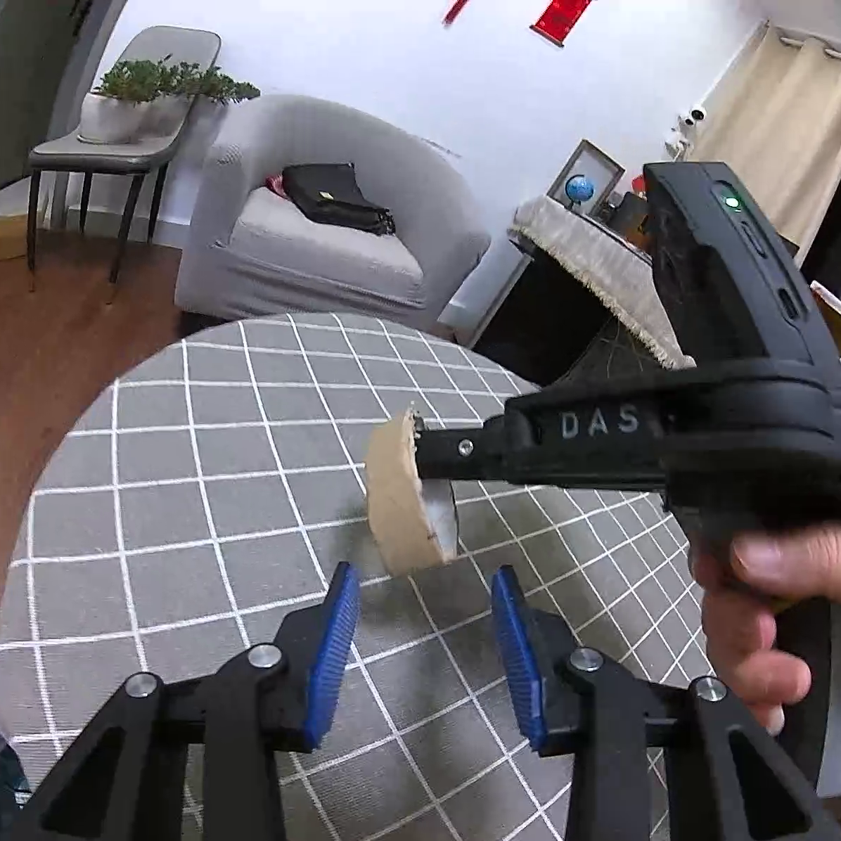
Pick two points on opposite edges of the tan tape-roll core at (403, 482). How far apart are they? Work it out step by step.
Actual size ≈ 5.2 cm
Edge pixels: (388, 421), (426, 568)
Apparent size = √((426 - 388)² + (568 - 421)²) = 152 px
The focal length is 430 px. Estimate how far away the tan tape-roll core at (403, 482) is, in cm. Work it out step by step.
Distance from the camera = focal length × actual size / apparent size = 430 × 5.2 / 152 = 14.7 cm
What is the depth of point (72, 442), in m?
0.15
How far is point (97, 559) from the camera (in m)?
0.13
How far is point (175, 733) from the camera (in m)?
0.06
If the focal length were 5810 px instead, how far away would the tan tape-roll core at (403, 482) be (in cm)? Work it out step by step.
Distance from the camera = focal length × actual size / apparent size = 5810 × 5.2 / 152 = 198.8 cm
